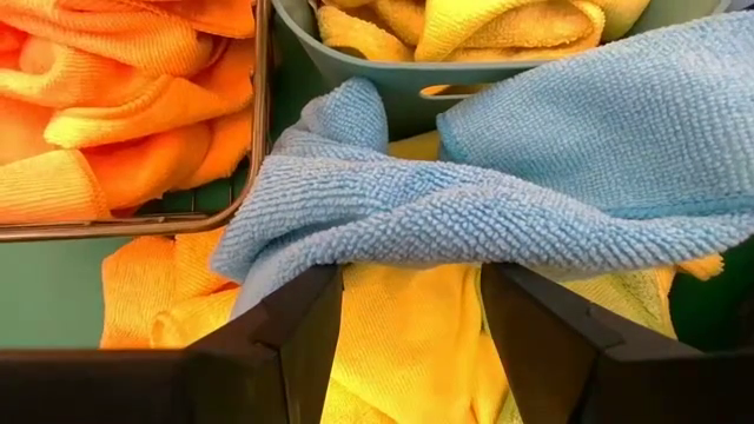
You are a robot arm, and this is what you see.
> In this image, is the light blue towel at x=619, y=125 less than 20 cm from the tips of the fingers? (yes/no)
yes
